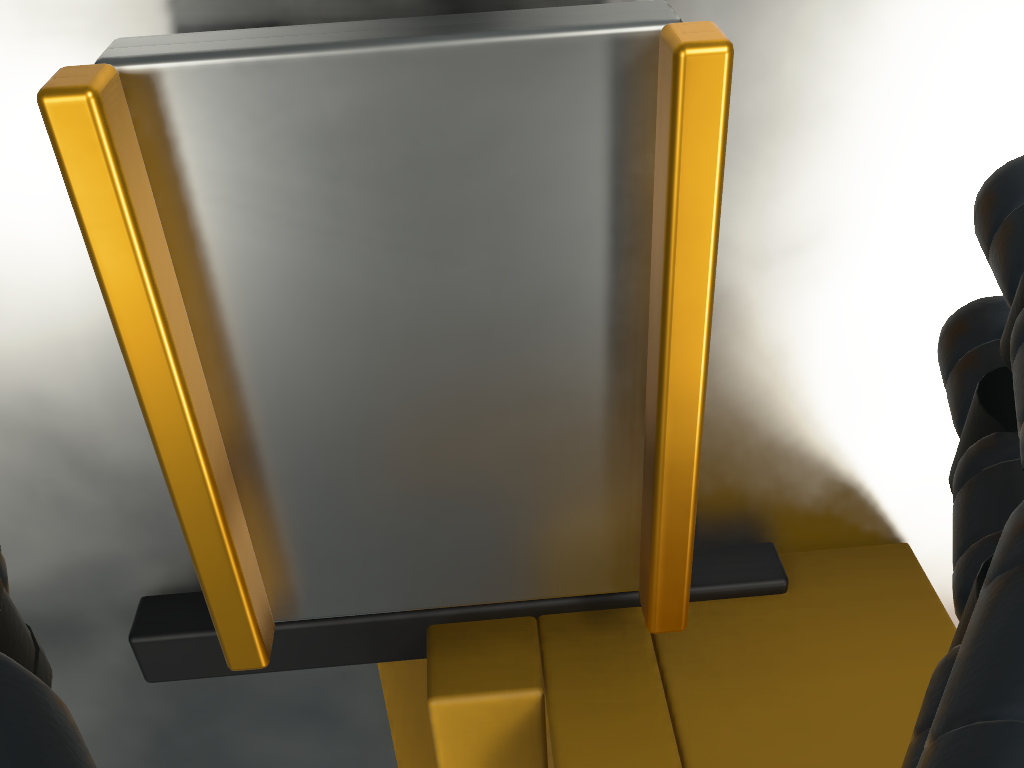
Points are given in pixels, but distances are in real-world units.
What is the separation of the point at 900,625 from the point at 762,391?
0.074 m

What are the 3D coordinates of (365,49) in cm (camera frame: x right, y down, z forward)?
(-2.5, -5.6, 16.4)

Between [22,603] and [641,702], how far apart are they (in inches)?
6.74

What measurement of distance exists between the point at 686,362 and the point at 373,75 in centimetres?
7.8

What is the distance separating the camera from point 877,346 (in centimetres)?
24.1

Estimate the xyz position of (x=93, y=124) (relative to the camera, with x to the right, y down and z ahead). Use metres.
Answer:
(-0.066, -0.041, 0.154)

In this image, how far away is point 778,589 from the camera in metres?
0.268

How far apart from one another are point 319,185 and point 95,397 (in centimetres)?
9.4

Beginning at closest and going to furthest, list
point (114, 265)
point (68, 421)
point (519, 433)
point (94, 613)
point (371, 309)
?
point (114, 265)
point (371, 309)
point (519, 433)
point (68, 421)
point (94, 613)

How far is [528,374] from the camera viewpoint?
204 mm

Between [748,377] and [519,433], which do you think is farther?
[748,377]

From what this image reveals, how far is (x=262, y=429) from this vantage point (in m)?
0.208

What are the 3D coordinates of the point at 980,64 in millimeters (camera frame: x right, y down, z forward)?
(97, -66, 202)

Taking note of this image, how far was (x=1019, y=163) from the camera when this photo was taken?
10.7 cm

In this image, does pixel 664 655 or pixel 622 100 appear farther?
pixel 664 655

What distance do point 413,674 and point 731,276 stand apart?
15.8 cm

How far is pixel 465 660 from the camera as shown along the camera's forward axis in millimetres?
256

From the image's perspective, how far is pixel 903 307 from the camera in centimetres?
23.5

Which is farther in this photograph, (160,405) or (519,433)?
(519,433)

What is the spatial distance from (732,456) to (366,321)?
113 mm

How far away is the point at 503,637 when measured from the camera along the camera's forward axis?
0.858 feet

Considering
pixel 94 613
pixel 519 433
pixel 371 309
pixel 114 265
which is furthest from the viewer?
pixel 94 613

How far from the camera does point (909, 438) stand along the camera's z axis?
259 mm
